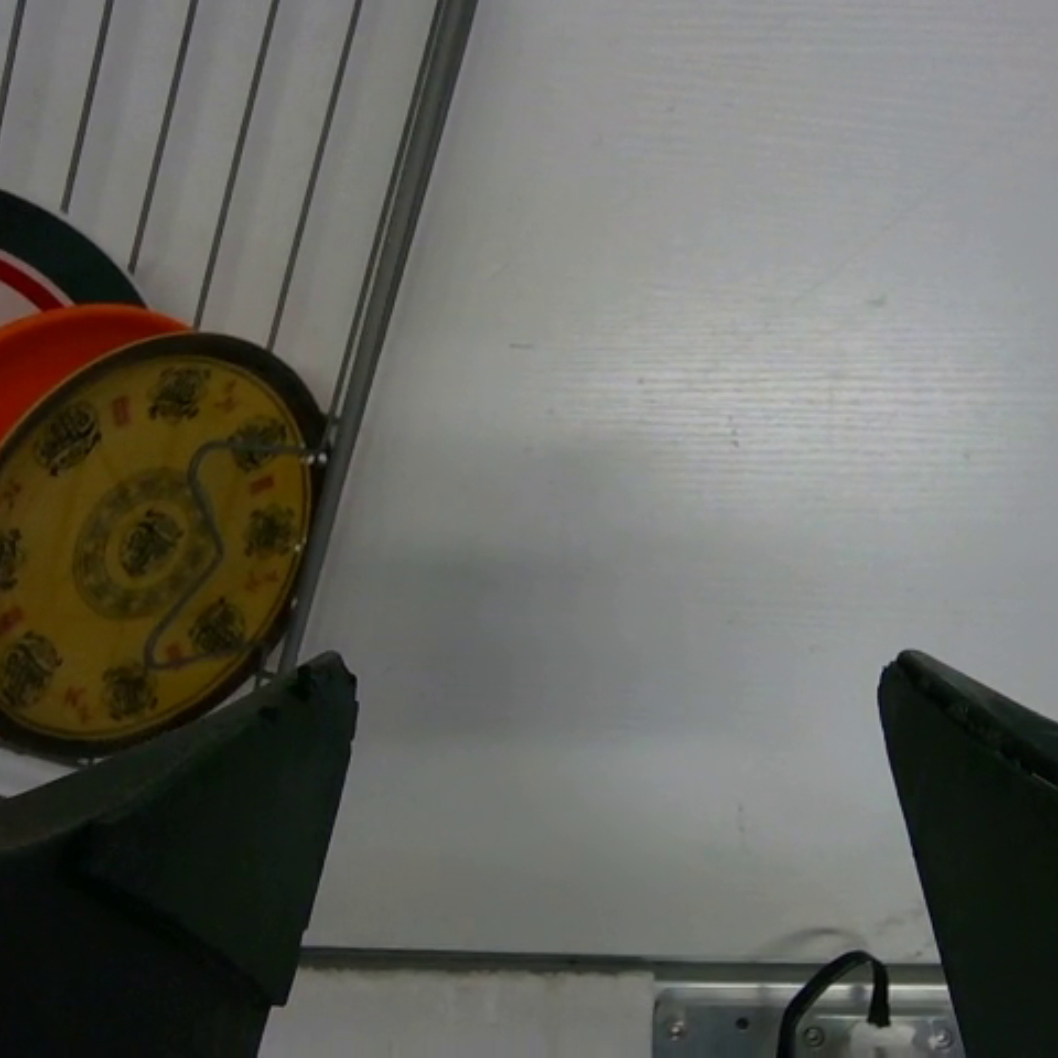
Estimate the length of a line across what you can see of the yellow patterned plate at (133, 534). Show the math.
True size ~ 14.4 cm
Opposite edges: (77, 755), (180, 333)
Size in the image = sqrt((180 - 77)**2 + (755 - 333)**2) = 434 px
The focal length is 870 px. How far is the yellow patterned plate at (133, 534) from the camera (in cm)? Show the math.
Depth = focal length * true size / size in the image = 870 * 14.4 / 434 = 28.9 cm
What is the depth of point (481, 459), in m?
0.365
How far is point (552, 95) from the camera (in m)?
0.348
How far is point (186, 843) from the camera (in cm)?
9.1
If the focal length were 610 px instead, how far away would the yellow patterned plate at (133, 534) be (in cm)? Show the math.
Depth = focal length * true size / size in the image = 610 * 14.4 / 434 = 20.2 cm
